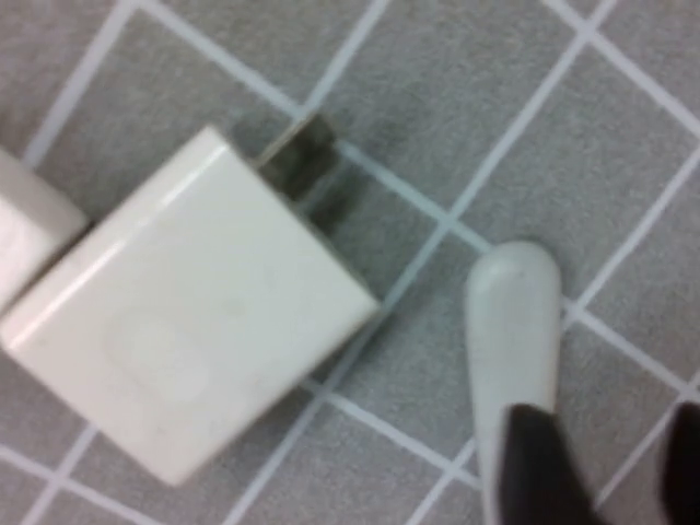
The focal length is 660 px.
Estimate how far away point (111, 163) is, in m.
0.14
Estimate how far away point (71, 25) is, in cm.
13.0
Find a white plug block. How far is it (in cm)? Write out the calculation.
Position in the image: (187, 350)
Edge pixels: (81, 416), (295, 214)
Span in pixels = √((295 - 81)² + (416 - 214)²) = 294 px
Physical span ≈ 5.2 cm
Depth = focal length · physical span / span in pixels = 660 · 5.2 / 294 = 11.7 cm
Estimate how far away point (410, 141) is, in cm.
14.4
